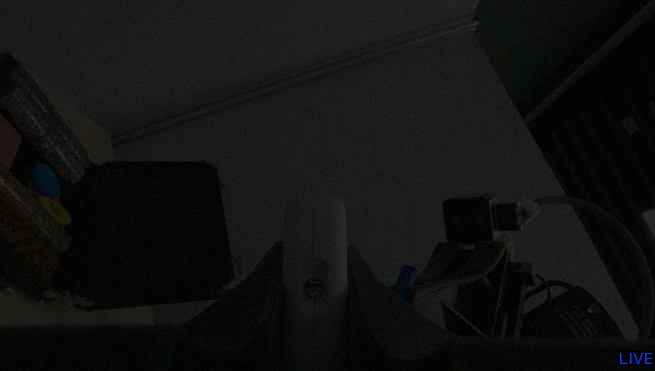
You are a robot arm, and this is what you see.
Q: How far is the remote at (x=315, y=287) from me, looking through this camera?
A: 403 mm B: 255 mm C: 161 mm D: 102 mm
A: D
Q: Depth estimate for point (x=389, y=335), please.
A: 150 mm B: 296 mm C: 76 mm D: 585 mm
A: C
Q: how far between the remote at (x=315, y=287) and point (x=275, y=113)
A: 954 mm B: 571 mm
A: A
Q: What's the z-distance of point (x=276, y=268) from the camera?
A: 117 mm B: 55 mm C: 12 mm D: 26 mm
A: A
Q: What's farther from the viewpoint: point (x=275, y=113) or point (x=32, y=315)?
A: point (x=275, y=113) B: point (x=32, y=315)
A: A
